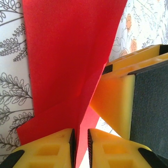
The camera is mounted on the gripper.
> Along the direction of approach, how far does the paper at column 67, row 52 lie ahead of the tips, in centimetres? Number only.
2.0
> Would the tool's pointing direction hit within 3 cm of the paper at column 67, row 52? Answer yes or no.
no
